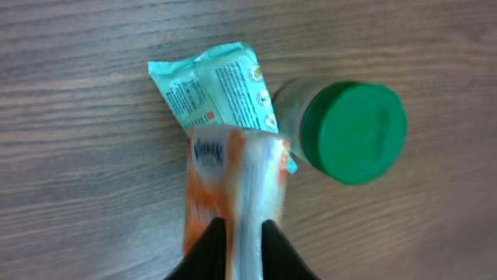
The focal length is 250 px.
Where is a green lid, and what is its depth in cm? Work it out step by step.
Pixel: (354, 121)
Edges: (327, 173), (380, 84)
Apparent span = √((380 - 327)² + (173 - 84)²) = 104 px
Actual span ≈ 6.2 cm
Distance from the camera = focal length × actual span / apparent span = 250 × 6.2 / 104 = 14.9 cm
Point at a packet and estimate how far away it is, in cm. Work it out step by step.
Pixel: (211, 85)
Edges: (169, 107), (265, 85)
Apparent span = √((265 - 169)² + (107 - 85)²) = 98 px
Actual span ≈ 7.0 cm
Distance from the camera = focal length × actual span / apparent span = 250 × 7.0 / 98 = 17.9 cm
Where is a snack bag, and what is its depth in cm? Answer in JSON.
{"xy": [251, 164], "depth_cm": 8.9}
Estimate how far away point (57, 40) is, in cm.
16.8
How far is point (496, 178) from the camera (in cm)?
33.1
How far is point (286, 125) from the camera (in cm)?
18.7
